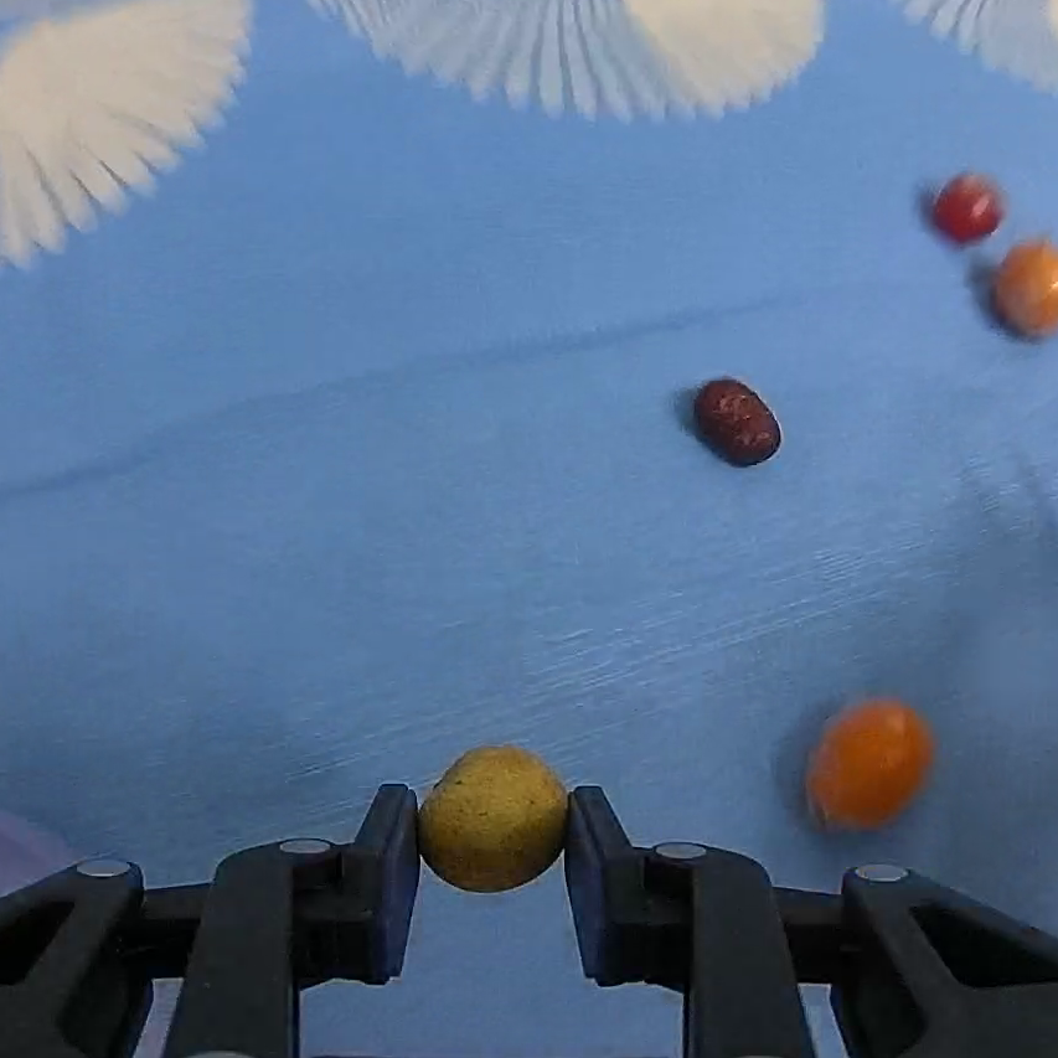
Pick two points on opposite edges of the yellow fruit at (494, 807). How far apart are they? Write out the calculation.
True size: about 2.3 cm
Edges: (494, 747), (494, 892)
Size in pixels = 892 - 747 = 145 px
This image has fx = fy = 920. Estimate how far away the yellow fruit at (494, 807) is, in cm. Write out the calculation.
Distance from the camera = focal length * true size / size in pixels = 920 * 2.3 / 145 = 14.6 cm
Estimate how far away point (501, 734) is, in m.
0.275
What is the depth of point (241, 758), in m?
0.268
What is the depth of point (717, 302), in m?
0.336
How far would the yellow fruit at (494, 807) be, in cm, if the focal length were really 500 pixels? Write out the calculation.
Distance from the camera = focal length * true size / size in pixels = 500 * 2.3 / 145 = 7.9 cm
